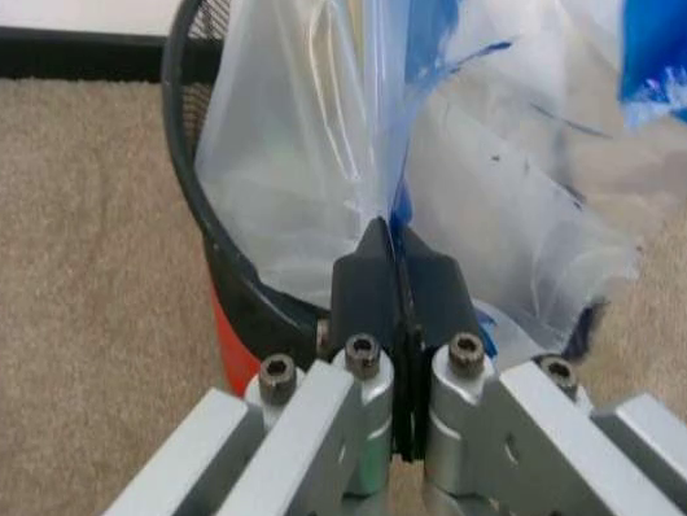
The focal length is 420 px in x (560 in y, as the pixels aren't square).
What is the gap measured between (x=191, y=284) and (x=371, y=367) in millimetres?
391

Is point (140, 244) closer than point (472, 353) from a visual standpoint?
No

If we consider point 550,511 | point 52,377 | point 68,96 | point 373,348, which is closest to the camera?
point 550,511

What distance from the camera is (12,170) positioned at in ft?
1.422

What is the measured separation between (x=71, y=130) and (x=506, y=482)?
527 millimetres

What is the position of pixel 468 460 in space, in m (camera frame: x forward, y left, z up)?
(0.089, -0.027, -0.032)

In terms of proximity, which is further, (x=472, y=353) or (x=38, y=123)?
(x=38, y=123)

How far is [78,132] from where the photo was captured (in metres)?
0.467

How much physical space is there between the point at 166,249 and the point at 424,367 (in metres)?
0.410

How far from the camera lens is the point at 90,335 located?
0.397 m

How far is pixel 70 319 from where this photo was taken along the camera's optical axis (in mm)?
397

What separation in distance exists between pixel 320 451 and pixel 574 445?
39mm

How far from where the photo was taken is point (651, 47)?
0.570 ft

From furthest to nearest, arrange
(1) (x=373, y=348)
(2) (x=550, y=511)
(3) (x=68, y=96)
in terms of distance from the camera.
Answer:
(3) (x=68, y=96) → (1) (x=373, y=348) → (2) (x=550, y=511)

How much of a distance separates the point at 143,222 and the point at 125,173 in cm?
5.1

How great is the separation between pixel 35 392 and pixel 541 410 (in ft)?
1.402

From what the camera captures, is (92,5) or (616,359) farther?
(616,359)

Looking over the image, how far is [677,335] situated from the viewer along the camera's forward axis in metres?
0.581

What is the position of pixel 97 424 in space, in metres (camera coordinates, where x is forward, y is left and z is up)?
(0.370, 0.213, -0.108)

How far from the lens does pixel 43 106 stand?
18.33 inches

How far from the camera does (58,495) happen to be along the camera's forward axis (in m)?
0.343

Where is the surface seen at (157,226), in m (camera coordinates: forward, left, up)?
(0.454, 0.200, 0.026)

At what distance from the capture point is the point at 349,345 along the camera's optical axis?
0.293ft
